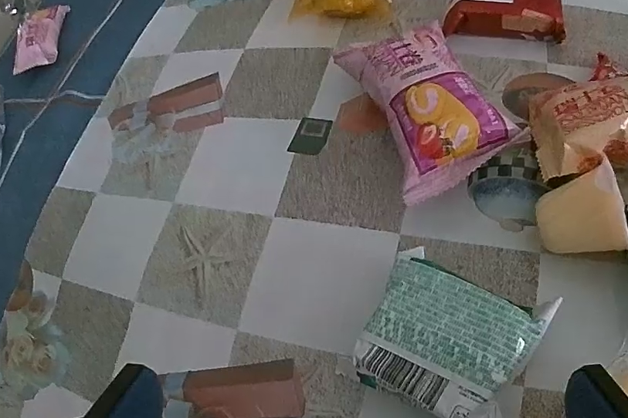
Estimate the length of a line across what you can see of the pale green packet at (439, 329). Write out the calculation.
Actual size ≈ 6.0 cm
Edges: (381, 299), (521, 371)
Apparent size = √((521 − 381)² + (371 − 299)²) = 157 px
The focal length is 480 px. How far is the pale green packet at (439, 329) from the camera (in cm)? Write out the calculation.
Depth = focal length × actual size ÷ apparent size = 480 × 6.0 ÷ 157 = 18.3 cm
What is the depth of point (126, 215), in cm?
25.8
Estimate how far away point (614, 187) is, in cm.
16.2
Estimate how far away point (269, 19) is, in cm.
31.1
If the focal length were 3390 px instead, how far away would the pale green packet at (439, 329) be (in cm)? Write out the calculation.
Depth = focal length × actual size ÷ apparent size = 3390 × 6.0 ÷ 157 = 129.6 cm
